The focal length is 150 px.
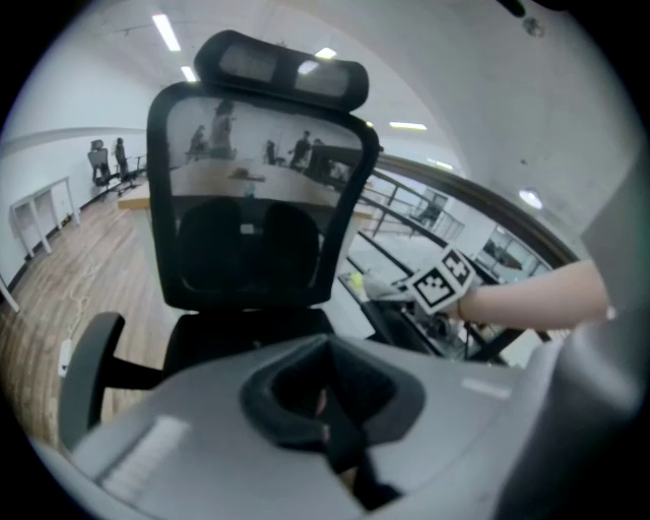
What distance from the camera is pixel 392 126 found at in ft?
11.552

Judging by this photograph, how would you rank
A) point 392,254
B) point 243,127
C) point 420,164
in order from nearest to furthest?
point 243,127 → point 420,164 → point 392,254

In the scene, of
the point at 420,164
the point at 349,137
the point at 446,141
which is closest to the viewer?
the point at 349,137

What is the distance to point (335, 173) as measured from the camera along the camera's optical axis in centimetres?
32.3

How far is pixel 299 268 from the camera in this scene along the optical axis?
14.77 inches

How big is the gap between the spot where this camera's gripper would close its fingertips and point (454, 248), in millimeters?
230

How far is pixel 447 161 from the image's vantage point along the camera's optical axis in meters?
3.150

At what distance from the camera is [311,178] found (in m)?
0.309

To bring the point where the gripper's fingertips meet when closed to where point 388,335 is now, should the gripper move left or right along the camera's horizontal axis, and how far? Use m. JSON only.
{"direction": "right", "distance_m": 0.115}

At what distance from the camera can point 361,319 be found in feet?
2.957

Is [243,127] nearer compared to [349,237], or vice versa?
[243,127]

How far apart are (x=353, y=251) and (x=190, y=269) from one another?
185.6 centimetres

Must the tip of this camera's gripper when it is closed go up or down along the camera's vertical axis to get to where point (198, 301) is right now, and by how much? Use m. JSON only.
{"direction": "down", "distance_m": 0.050}

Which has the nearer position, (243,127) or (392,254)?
(243,127)

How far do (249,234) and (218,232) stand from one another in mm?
62

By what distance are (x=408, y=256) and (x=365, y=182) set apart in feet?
9.295

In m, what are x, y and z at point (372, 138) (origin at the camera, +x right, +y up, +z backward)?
(0.111, 0.298, -0.309)

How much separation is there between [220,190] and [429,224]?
4.575 m

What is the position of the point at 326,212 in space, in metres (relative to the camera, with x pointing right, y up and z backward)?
(-0.001, 0.112, -0.353)

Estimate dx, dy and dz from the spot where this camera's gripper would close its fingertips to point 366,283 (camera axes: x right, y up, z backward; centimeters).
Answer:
(9.1, -0.8, -26.5)

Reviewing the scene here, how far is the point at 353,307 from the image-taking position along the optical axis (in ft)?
3.174

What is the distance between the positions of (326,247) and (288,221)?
0.379 feet

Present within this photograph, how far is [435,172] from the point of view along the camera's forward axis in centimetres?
42.9

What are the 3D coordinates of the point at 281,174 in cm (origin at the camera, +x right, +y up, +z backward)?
(-9.2, 17.6, -28.2)

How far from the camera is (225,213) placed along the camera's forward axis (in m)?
0.261

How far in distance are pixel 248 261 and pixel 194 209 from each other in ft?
0.507

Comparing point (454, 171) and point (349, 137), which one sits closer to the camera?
point (349, 137)
